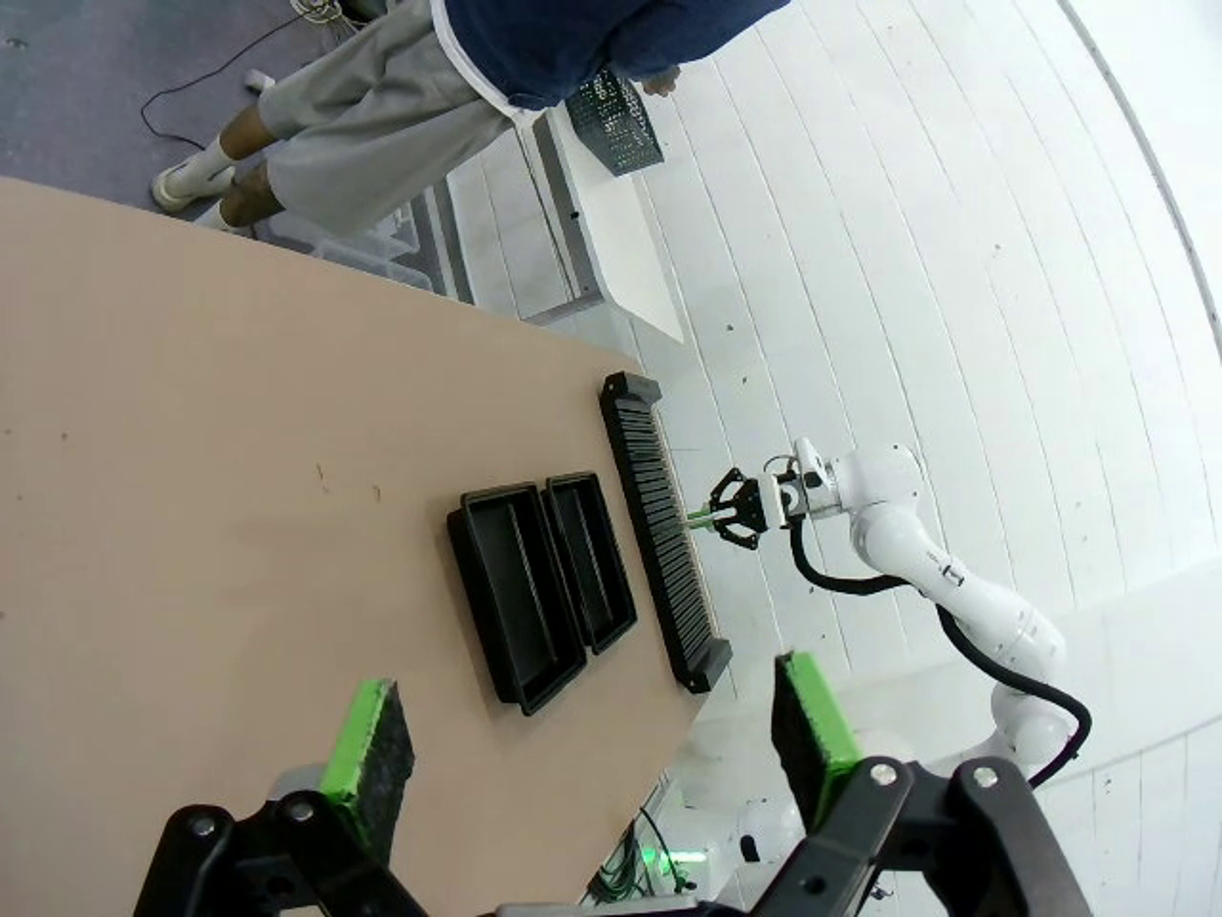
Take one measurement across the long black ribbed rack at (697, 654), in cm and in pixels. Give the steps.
Real span ≈ 48.0 cm
Edge pixels: (623, 372), (709, 689)
Span in the image = sqrt((709 - 623)^2 + (689 - 372)^2) = 328 px
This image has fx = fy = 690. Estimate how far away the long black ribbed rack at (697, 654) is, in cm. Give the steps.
Distance from the camera = focal length * real span / span in the image = 690 * 48.0 / 328 = 101.0 cm
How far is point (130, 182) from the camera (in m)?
1.193
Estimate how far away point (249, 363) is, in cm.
39.9
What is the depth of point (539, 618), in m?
0.653
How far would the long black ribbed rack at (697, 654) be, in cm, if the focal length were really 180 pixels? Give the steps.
Distance from the camera = focal length * real span / span in the image = 180 * 48.0 / 328 = 26.3 cm
